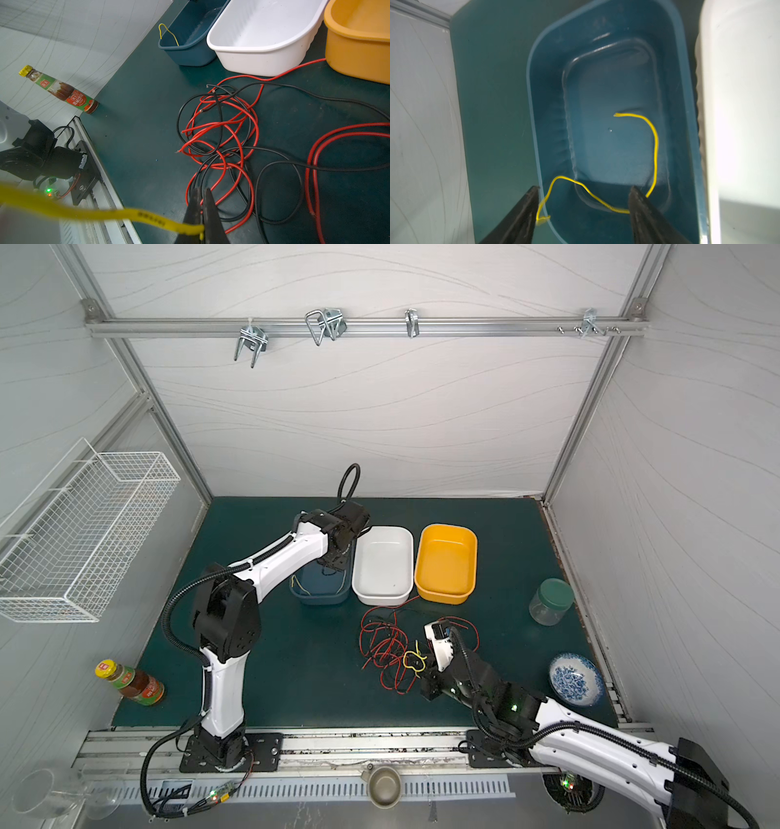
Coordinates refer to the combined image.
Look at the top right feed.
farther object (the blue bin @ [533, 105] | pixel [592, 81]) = pixel [592, 81]
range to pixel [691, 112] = 0.102 meters
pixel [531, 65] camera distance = 0.174 meters
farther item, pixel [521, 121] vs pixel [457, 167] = pixel [457, 167]
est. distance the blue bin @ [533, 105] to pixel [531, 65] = 0.048 meters
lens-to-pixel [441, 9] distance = 0.372 meters
